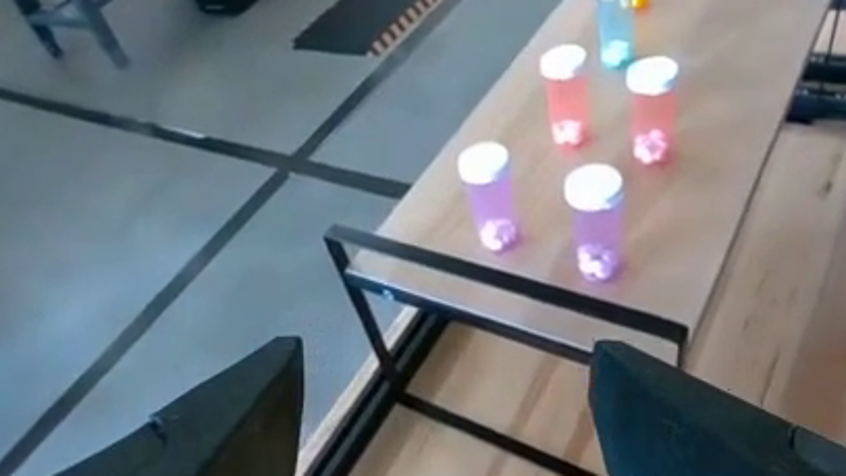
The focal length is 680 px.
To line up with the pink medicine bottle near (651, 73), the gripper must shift right.
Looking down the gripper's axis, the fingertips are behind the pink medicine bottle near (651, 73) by 29.2 cm.
